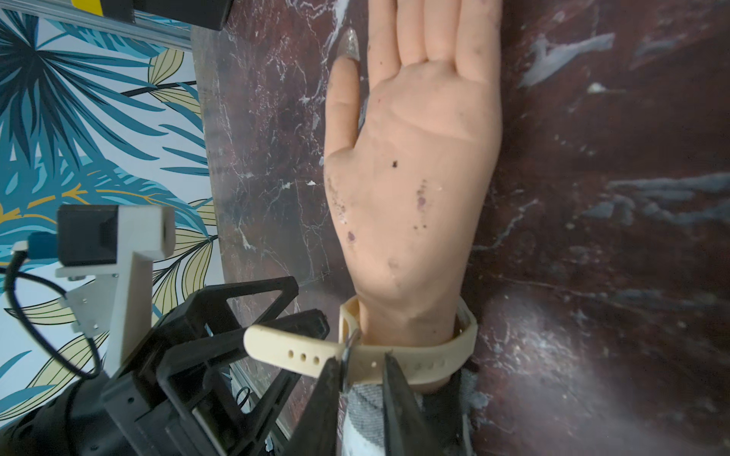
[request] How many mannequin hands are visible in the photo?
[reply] One mannequin hand is visible.
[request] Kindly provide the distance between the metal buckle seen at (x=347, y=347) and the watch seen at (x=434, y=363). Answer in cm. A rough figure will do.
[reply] 3 cm.
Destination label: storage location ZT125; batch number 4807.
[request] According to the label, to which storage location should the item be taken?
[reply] The item should be taken to storage location ZT125.
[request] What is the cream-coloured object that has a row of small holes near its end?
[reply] It is a wrist strap, such as that of a watch.
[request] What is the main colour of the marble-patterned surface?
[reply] The marble-patterned surface is mainly dark reddish brown.
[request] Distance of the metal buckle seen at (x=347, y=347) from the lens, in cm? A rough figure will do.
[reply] 10 cm.
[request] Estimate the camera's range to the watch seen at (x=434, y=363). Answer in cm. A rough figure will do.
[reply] 10 cm.
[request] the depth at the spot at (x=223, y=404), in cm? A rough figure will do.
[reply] 13 cm.
